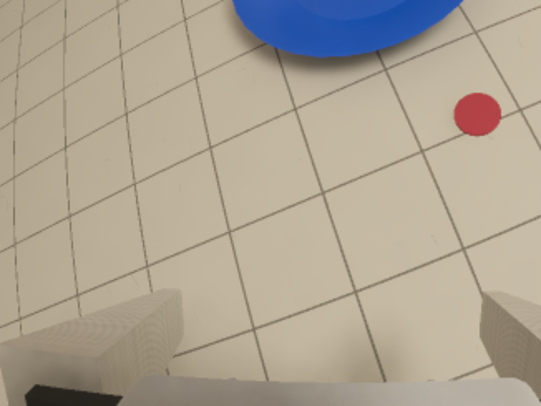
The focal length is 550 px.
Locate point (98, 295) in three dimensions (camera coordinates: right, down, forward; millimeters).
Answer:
(-107, 57, 327)

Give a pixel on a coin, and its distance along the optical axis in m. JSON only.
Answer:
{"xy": [477, 115], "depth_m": 0.267}

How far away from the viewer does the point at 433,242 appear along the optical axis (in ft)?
0.843

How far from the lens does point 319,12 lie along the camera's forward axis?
1.074 ft

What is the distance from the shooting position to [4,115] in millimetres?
432

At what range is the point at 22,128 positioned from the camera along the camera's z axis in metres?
0.414

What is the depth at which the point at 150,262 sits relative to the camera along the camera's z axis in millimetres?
319

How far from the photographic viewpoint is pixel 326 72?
0.315 meters

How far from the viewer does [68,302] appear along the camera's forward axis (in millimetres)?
335

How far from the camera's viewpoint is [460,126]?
0.268 metres

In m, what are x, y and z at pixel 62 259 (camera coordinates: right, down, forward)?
(-0.140, 0.038, 0.349)
